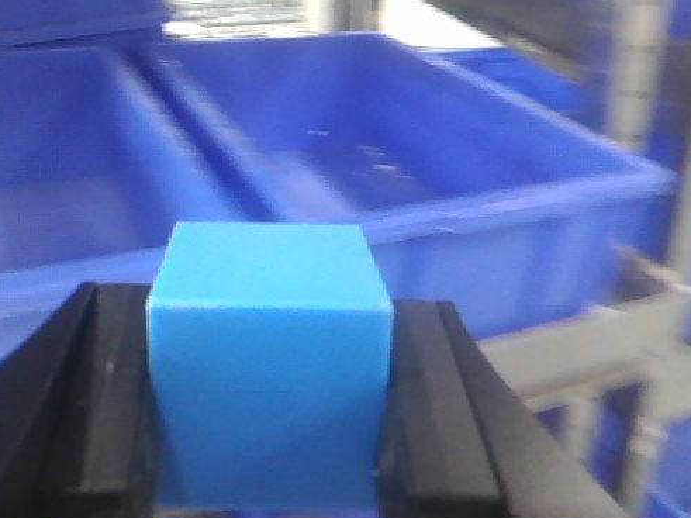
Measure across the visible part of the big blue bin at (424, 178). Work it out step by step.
Real size ≈ 55.1 cm
Edges: (165, 45), (613, 276)
Size in pixels = √((613 − 165)² + (276 − 45)²) = 504 px
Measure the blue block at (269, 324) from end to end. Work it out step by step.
Real size ≈ 4.5 cm
Edges: (267, 506), (271, 223)
Size in pixels = √((271 − 267)² + (506 − 223)²) = 283 px
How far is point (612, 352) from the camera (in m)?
0.68
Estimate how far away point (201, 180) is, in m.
0.54
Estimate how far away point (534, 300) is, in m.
0.62
